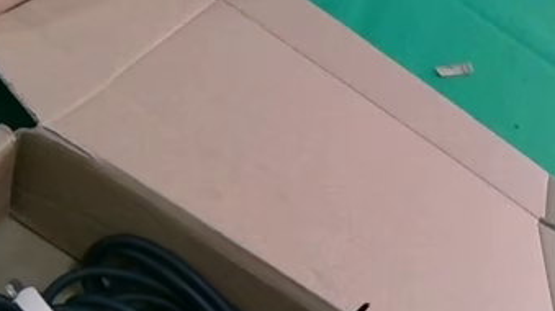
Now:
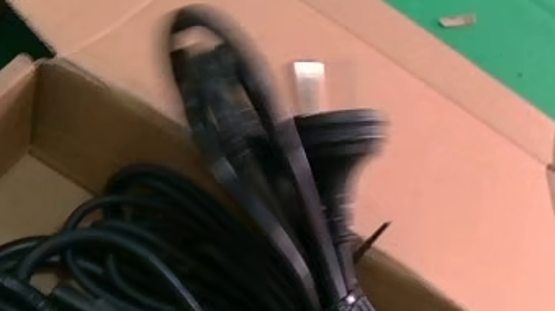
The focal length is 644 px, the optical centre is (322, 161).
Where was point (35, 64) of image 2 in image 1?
[16, 134]
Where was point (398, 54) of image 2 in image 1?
[393, 106]
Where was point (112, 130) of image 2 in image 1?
[95, 199]
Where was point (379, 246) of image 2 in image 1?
out of view
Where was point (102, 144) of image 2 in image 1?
[85, 212]
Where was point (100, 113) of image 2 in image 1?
[83, 182]
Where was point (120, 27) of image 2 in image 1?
[108, 88]
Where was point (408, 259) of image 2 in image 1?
out of view
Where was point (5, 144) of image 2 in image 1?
out of view
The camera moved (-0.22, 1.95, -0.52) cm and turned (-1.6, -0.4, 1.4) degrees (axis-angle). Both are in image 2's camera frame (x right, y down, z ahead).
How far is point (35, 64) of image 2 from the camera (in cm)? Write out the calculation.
Same point in image 1: (16, 134)
Lens distortion: small
Corrected for the turn = (16, 134) rotated by (1.6, 0.4, -1.4) degrees = (20, 124)
Disparity in y = 124 - 64 = 60 px
Pixels from centre = 124 - 161 = -37 px
Depth = (focal length × move down - pixels from centre × move ahead) / disparity = (644 × 1.95 - (-37) × (-0.52)) / 60 = (1255.8 - 19.24) / 60 = 1236.56 / 60 = 20.6 cm
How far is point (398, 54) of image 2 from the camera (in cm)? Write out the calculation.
Same point in image 1: (393, 106)
Lens distortion: small
Corrected for the turn = (393, 106) rotated by (1.6, 0.4, -1.4) degrees = (396, 86)
Disparity in y = 86 - 54 = 32 px
Pixels from centre = 86 - 161 = -75 px
Depth = (focal length × move down - pixels from centre × move ahead) / disparity = (644 × 1.95 - (-75) × (-0.52)) / 32 = (1255.8 - 39) / 32 = 1216.8 / 32 = 38.0 cm
